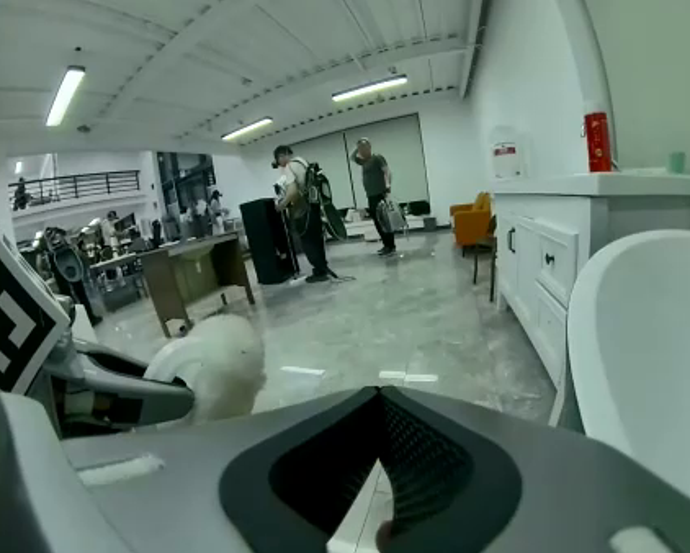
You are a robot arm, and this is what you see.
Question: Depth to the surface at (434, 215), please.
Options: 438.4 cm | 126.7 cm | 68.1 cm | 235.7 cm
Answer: 438.4 cm

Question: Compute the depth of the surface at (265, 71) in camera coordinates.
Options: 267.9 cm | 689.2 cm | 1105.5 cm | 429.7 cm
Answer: 267.9 cm

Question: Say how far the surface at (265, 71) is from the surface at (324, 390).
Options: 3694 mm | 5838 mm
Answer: 3694 mm

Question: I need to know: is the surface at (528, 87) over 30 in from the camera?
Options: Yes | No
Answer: Yes

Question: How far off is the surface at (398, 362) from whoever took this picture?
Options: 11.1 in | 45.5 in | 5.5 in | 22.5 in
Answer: 45.5 in

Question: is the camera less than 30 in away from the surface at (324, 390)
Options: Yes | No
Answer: No

